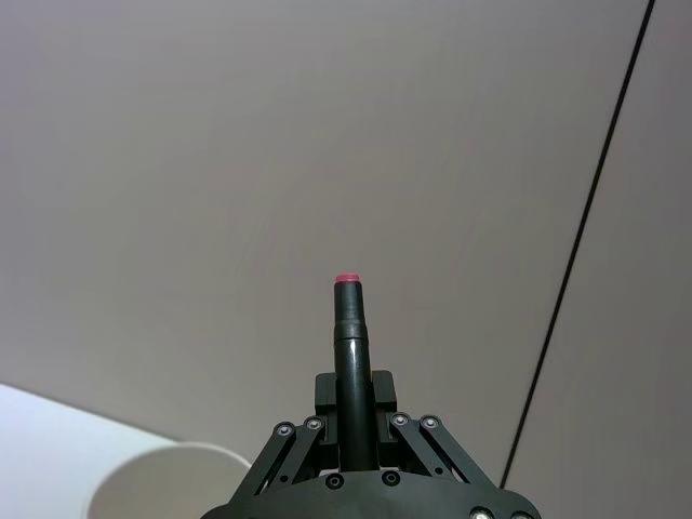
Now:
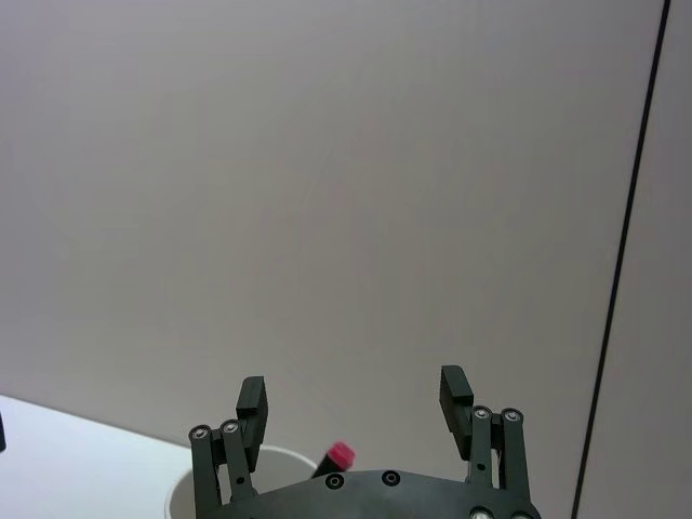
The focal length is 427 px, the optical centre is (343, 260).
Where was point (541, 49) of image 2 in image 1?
[521, 55]
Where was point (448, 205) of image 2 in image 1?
[410, 204]
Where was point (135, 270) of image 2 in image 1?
[73, 235]
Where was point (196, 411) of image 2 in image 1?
[131, 387]
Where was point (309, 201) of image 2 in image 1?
[268, 182]
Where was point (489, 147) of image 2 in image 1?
[458, 149]
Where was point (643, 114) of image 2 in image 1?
[609, 136]
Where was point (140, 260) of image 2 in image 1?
[78, 223]
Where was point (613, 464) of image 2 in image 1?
[537, 465]
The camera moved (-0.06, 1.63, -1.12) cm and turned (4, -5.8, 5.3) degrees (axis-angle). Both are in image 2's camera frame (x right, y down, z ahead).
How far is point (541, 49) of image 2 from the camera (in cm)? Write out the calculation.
In image 1: (521, 55)
Lens distortion: small
Corrected for the turn = (521, 55) rotated by (-4, 5.8, -5.3) degrees = (548, 65)
Disparity in y = 65 - 49 = 16 px
Pixels from centre = 65 - 260 = -195 px
Depth = (focal length * move down - pixels from centre * move ahead) / disparity = (427 * 1.63 - (-195) * (-1.12)) / 16 = (696.01 - 218.4) / 16 = 477.61 / 16 = 29.9 cm
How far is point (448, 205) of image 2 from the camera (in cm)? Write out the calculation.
In image 1: (410, 204)
Lens distortion: small
Corrected for the turn = (410, 204) rotated by (-4, 5.8, -5.3) degrees = (450, 225)
Disparity in y = 225 - 205 = 20 px
Pixels from centre = 225 - 260 = -35 px
Depth = (focal length * move down - pixels from centre * move ahead) / disparity = (427 * 1.63 - (-35) * (-1.12)) / 20 = (696.01 - 39.2) / 20 = 656.81 / 20 = 32.8 cm
